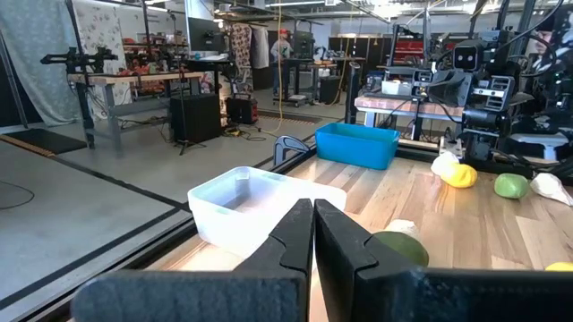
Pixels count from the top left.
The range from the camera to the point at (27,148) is ten feet.
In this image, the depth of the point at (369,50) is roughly fifteen feet.
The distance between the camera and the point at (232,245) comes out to one foot.
